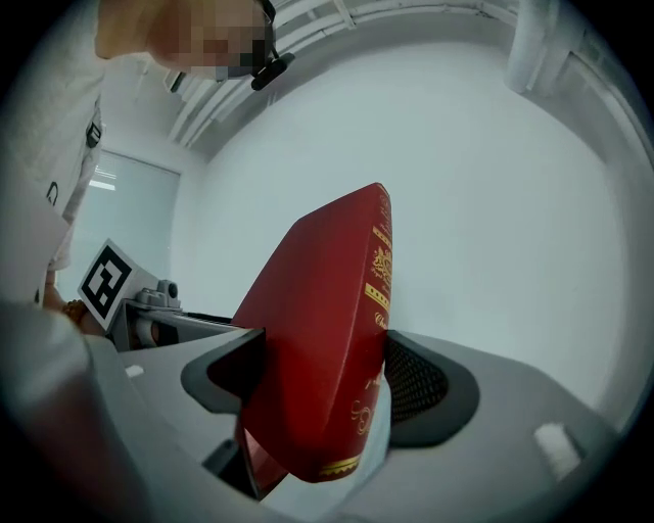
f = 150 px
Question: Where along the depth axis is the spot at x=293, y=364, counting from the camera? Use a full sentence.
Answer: The distance between the lens and the spot at x=293, y=364 is 3.1 in.

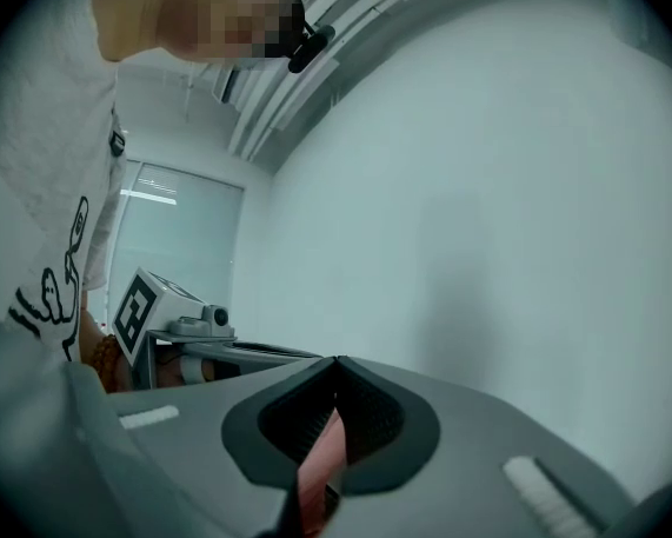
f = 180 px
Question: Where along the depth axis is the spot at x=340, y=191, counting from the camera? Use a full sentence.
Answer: The distance between the lens and the spot at x=340, y=191 is 36.8 in.

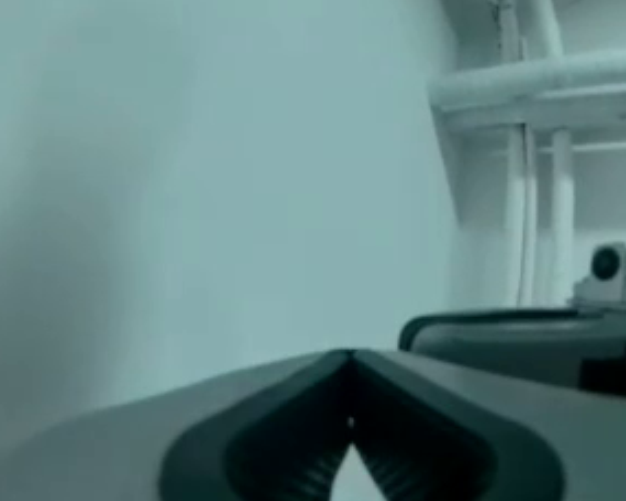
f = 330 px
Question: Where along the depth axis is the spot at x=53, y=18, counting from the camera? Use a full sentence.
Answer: The distance between the lens and the spot at x=53, y=18 is 13.3 in.

